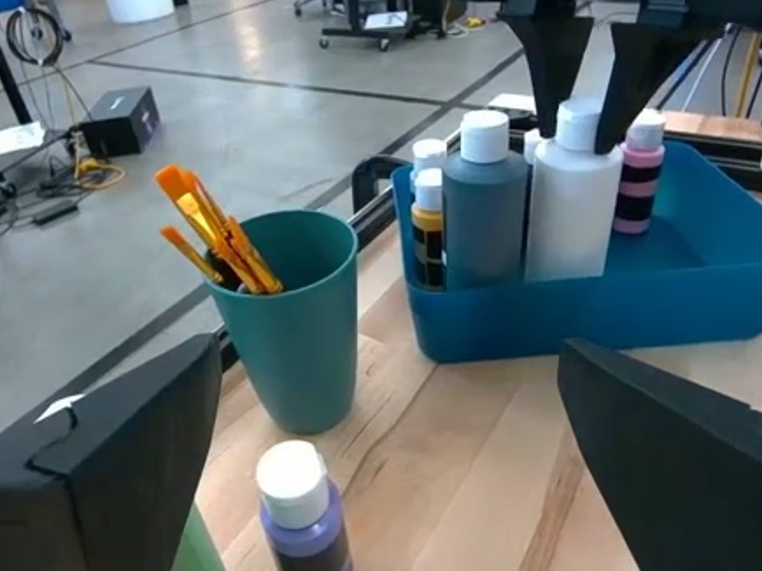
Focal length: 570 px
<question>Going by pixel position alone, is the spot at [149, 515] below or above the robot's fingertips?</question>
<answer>In the photo, the spot at [149, 515] is below the robot's fingertips.</answer>
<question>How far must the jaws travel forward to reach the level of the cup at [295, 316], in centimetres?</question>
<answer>16.2 cm.</answer>
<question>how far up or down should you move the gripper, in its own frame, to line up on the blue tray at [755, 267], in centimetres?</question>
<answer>Go 6.3 cm down.</answer>
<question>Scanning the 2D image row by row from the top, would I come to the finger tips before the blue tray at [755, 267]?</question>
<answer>No.</answer>
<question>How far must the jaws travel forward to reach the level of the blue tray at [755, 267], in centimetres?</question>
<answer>About 21.9 cm.</answer>
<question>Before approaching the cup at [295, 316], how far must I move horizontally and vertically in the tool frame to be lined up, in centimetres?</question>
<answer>It's 3.3 cm to the left and 6.8 cm down in the gripper's frame.</answer>
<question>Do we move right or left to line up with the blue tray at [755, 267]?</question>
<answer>Looks like right.</answer>
